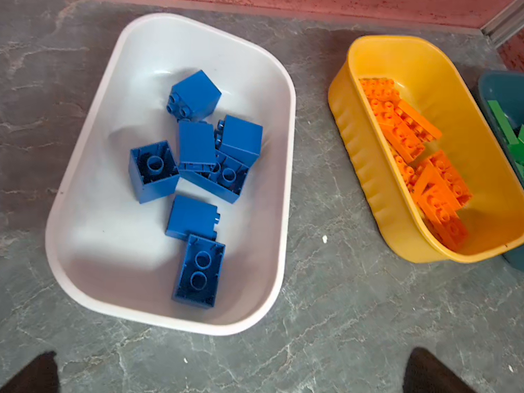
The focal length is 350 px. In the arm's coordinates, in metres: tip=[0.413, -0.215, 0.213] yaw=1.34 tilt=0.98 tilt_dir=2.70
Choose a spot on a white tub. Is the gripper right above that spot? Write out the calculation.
White tub: pixel (109, 249)
Where the gripper would land: (149, 370)
Gap right in the picture ~ -0.041 m
Gap up in the picture ~ 0.082 m
Picture right, in the arm's axes = (cos(yaw), sin(yaw)) = (cos(1.34), sin(1.34)) = (0.229, 0.973)
Picture up, in the arm's axes = (-sin(yaw), cos(yaw)) = (-0.973, 0.229)
Move = gap right * picture right + gap up * picture up = -0.041 * (0.229, 0.973) + 0.082 * (-0.973, 0.229) = (-0.089, -0.021) m
Goal = tip + move = (0.413, -0.215) + (-0.089, -0.021) = (0.324, -0.236) m
Distance to move = sqrt((-0.089)**2 + (-0.021)**2) = 0.091 m
Lined up (within 0.02 m)? 0.091 >= 0.02, so no
